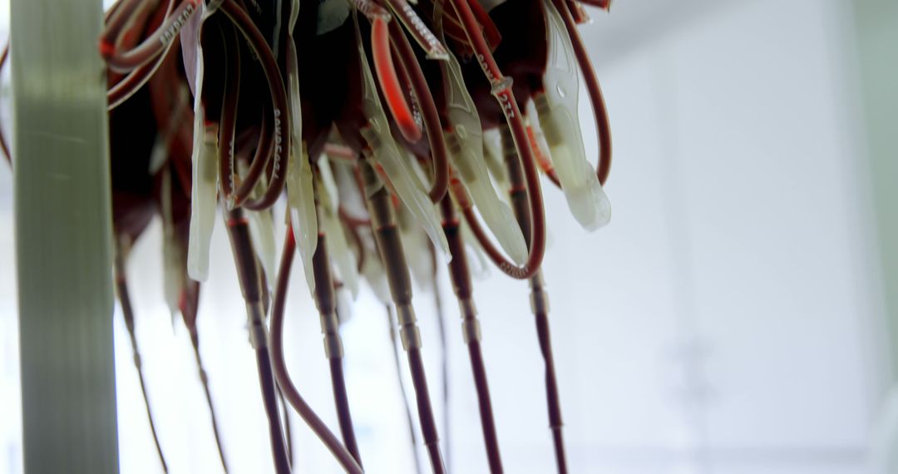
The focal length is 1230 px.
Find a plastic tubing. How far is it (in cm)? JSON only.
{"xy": [426, 111], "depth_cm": 36.7}
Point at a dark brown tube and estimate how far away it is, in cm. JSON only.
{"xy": [333, 341], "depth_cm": 40.8}
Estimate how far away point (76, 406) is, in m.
0.274
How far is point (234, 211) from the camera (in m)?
0.399
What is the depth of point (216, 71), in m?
0.383
